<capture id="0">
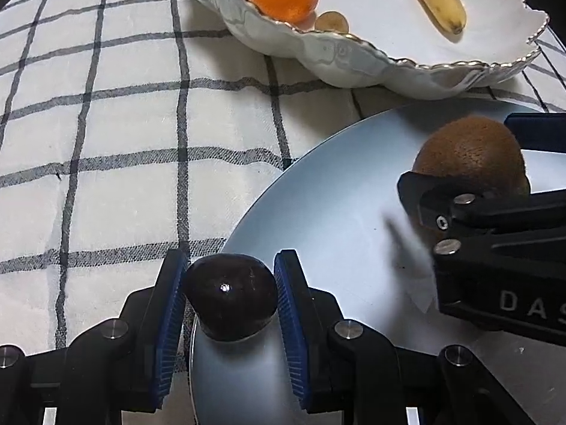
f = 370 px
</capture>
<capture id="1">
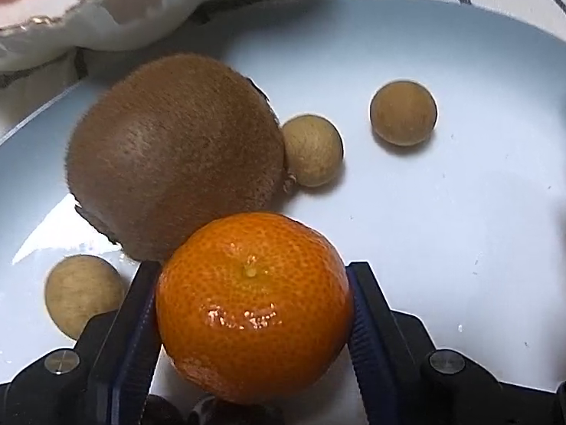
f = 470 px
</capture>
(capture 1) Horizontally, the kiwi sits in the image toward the left.
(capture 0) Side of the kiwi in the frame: right.
